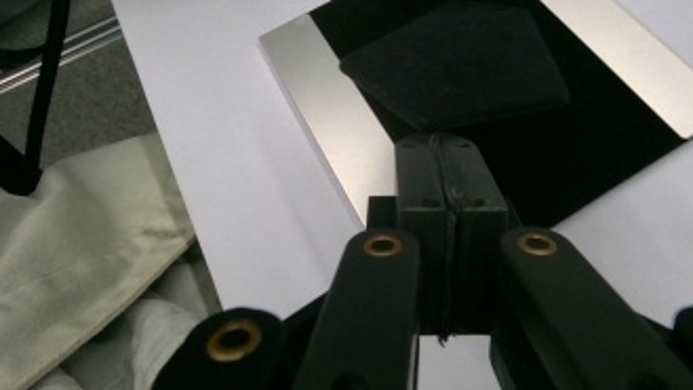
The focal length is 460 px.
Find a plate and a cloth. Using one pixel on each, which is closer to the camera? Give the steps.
Plate: pixel (611, 131), depth ≈ 19.8 cm
Cloth: pixel (453, 64), depth ≈ 22.0 cm
Compare the depths: 19.8 < 22.0
Answer: plate
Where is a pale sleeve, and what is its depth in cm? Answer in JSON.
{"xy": [43, 241], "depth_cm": 22.0}
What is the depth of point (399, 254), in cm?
6.8
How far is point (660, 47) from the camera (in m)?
0.215
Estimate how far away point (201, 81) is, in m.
0.238
